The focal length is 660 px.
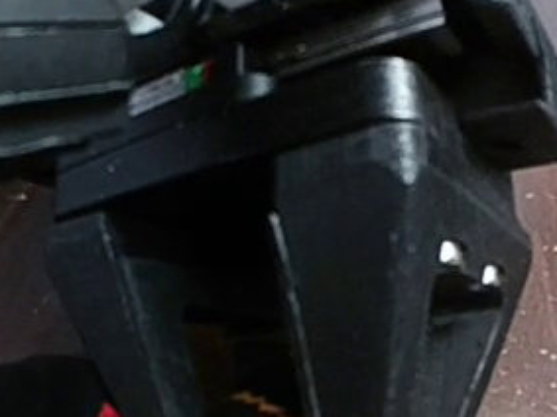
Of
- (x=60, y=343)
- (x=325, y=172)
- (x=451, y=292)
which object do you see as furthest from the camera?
(x=60, y=343)

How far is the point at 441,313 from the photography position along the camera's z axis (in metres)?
0.118

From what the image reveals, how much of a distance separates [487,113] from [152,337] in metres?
0.064

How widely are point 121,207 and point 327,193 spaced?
42 millimetres

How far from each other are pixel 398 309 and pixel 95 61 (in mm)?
47

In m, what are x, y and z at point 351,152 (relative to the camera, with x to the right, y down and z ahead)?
(0.009, -0.007, 0.082)

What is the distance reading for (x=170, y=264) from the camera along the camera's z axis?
0.116m

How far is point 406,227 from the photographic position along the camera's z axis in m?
0.080

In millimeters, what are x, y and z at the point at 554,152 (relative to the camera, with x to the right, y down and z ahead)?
(49, -11, 111)

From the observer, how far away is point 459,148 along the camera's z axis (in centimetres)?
9.3

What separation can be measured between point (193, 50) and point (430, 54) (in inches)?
1.46

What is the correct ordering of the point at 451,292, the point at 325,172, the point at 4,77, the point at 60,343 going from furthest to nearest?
1. the point at 60,343
2. the point at 451,292
3. the point at 325,172
4. the point at 4,77

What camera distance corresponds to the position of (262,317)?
0.421 ft

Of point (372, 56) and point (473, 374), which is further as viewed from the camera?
point (473, 374)

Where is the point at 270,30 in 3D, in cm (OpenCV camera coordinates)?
(-0.1, -2.7, 9.8)

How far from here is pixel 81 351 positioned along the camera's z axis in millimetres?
159

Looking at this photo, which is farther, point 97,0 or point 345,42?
point 345,42

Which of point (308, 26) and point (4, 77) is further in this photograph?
point (308, 26)

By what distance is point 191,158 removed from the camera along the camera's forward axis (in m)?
0.097

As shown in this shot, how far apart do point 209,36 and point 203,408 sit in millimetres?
62

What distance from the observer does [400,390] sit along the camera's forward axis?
8.4cm

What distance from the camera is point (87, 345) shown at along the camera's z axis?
11.0 cm
